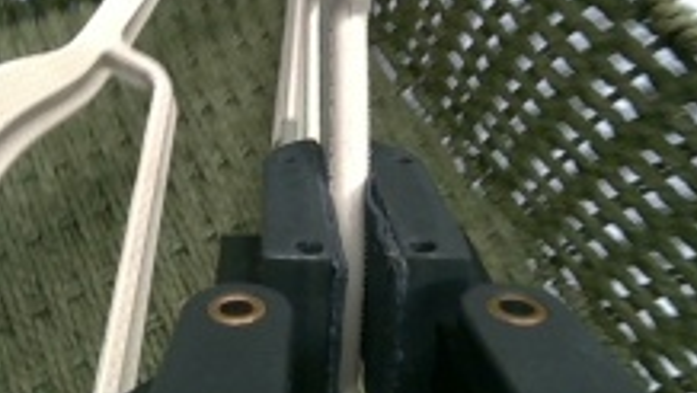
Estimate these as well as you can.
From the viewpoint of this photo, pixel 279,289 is 8.1cm away.
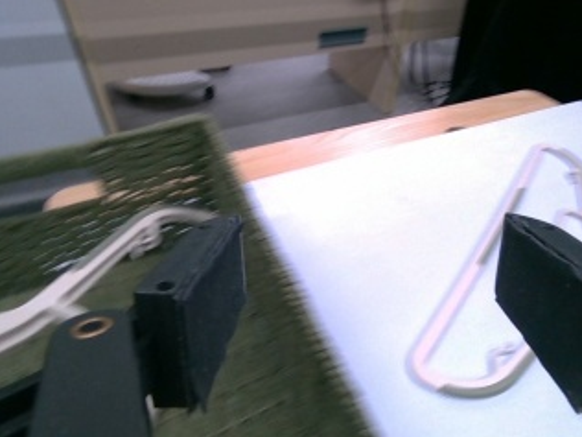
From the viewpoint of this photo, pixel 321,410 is 20.5cm away.
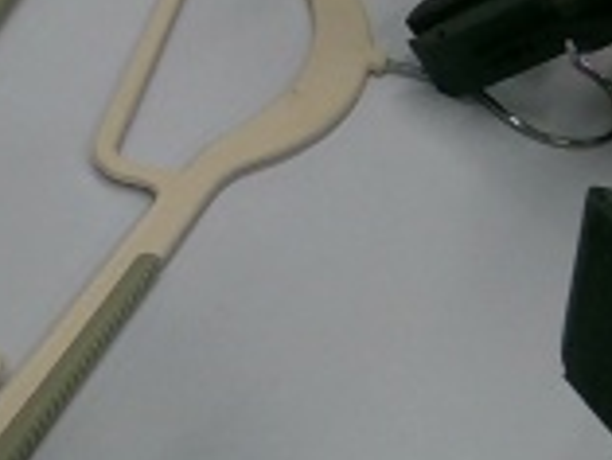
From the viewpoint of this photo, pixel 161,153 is 23.3cm away.
